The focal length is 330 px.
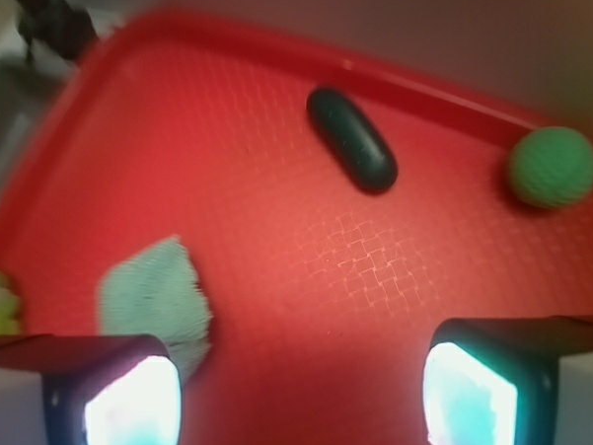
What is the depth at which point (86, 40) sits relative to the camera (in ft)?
0.802

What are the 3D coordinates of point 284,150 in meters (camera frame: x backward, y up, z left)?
(-0.200, 0.044, 0.007)

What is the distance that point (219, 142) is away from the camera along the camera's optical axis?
0.207m

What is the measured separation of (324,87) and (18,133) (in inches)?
10.05

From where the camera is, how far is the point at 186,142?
21.0 centimetres

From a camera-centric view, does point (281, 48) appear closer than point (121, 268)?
No

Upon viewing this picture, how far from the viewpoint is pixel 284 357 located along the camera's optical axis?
6.65 inches

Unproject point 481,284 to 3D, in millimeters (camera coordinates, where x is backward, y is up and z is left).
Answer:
(-167, -32, -97)

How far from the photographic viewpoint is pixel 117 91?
23.0 centimetres

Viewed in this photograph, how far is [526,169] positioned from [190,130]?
19.3 centimetres

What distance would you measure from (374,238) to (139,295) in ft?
0.400

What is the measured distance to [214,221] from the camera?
19.4cm

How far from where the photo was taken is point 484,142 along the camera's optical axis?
0.610 ft

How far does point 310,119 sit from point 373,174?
0.058 m

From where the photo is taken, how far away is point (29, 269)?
0.656ft

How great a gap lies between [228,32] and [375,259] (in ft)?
0.577

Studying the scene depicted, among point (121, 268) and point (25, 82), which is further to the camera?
point (25, 82)

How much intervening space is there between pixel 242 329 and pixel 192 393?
0.144 feet

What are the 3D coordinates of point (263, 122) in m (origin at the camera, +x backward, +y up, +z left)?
(-0.207, 0.063, 0.021)

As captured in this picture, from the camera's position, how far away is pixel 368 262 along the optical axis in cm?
17.7
